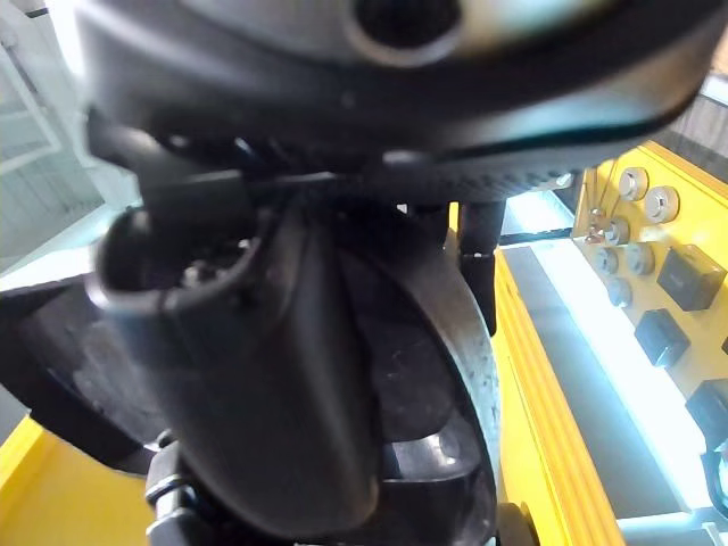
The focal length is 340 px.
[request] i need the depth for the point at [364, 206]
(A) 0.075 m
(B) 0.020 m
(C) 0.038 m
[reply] (A) 0.075 m
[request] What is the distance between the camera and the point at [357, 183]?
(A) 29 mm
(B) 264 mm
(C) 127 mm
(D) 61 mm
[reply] (D) 61 mm
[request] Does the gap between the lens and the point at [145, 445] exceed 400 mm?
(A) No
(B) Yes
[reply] (A) No
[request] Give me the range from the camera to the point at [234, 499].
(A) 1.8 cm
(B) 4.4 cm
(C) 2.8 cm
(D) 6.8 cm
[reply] (D) 6.8 cm
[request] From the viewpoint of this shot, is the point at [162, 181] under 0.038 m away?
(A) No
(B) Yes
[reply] (A) No
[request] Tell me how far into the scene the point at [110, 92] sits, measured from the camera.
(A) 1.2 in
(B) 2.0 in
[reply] (B) 2.0 in
